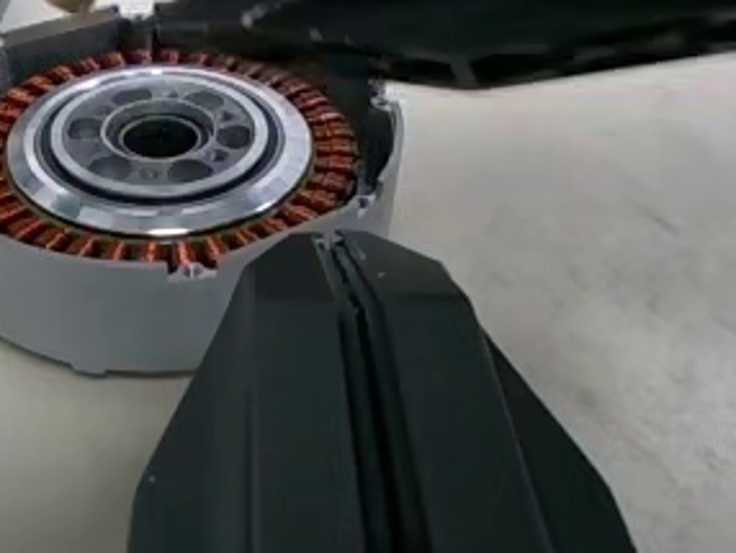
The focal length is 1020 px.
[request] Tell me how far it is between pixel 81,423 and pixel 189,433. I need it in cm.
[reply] 10.1 centimeters
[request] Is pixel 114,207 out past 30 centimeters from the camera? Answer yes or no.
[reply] No
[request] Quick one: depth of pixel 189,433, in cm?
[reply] 7.4 centimeters
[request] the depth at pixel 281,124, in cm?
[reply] 20.0 centimeters
